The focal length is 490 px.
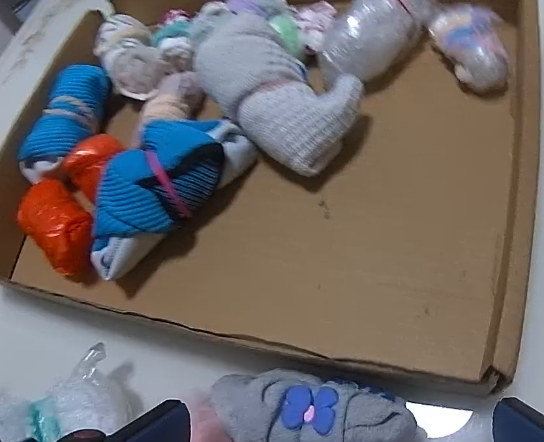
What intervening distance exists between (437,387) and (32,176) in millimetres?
248

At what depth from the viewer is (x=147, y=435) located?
0.322ft

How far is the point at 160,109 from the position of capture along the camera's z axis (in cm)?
24.6

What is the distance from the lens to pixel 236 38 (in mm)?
215

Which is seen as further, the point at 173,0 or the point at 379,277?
the point at 173,0

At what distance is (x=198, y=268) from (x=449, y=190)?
118mm

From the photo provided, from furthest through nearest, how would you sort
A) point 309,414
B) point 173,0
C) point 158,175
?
1. point 173,0
2. point 158,175
3. point 309,414

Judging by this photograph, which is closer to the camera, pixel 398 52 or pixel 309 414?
pixel 309 414

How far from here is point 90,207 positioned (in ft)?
0.865

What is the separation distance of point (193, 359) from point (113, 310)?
45mm

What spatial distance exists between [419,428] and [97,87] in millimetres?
263

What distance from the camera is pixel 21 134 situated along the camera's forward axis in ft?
0.910

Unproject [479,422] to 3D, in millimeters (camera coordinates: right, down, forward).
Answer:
(73, 71, 150)

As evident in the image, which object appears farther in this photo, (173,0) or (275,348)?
(173,0)

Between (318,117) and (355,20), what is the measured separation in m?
0.061

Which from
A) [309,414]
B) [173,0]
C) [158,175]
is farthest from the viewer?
[173,0]

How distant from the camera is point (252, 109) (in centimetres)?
21.0

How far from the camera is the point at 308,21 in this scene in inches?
9.89

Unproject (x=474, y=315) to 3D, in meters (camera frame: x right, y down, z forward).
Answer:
(0.076, 0.034, 0.170)

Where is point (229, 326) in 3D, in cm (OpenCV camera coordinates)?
(-1.9, 4.4, 20.2)

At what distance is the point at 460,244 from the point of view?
0.186 metres

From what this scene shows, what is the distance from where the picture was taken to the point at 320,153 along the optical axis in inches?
8.14
